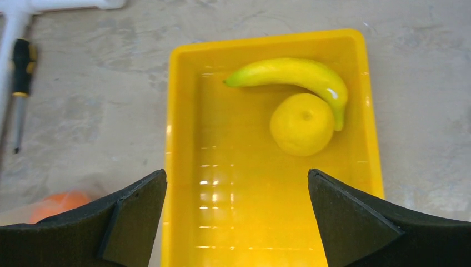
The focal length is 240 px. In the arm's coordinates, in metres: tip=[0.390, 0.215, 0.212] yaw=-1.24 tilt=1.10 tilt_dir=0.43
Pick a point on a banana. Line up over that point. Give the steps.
Banana: at (306, 73)
Going straight down, the gripper lands at: (263, 193)
Gap right in the image ≈ 0.060 m
Gap up in the image ≈ 0.133 m
Image right, in the arm's axes = (cos(yaw), sin(yaw)) = (cos(-1.24), sin(-1.24)) = (0.325, -0.946)
Image up, in the arm's axes = (-sin(yaw), cos(yaw)) = (0.946, 0.325)
Move = gap right × image right + gap up × image up = 0.060 × (0.325, -0.946) + 0.133 × (0.946, 0.325) = (0.145, -0.014) m
Target = tip + move = (0.390, 0.215) + (0.145, -0.014) = (0.535, 0.201) m
Length of the move = √(0.145² + (-0.014)²) = 0.146 m
Lined up already (within 0.02 m)? 0.146 ≥ 0.02, so no
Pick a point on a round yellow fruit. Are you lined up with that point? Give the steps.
Round yellow fruit: at (303, 120)
Going straight down, the gripper lands at: (263, 193)
Gap right in the image ≈ 0.053 m
Gap up in the image ≈ 0.075 m
Image right, in the arm's axes = (cos(yaw), sin(yaw)) = (cos(-1.24), sin(-1.24)) = (0.325, -0.946)
Image up, in the arm's axes = (-sin(yaw), cos(yaw)) = (0.946, 0.325)
Move = gap right × image right + gap up × image up = 0.053 × (0.325, -0.946) + 0.075 × (0.946, 0.325) = (0.088, -0.026) m
Target = tip + move = (0.390, 0.215) + (0.088, -0.026) = (0.478, 0.189) m
Length of the move = √(0.088² + (-0.026)²) = 0.092 m
Lined up (within 0.02 m)? 0.092 ≥ 0.02, so no
